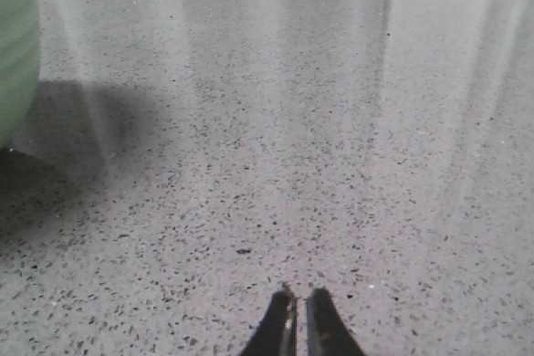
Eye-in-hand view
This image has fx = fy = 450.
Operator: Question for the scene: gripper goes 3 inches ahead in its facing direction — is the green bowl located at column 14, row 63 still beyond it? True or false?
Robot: true
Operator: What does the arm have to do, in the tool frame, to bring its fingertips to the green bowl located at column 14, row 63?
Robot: 4.7 inches left; 2.3 inches up; 4.1 inches forward
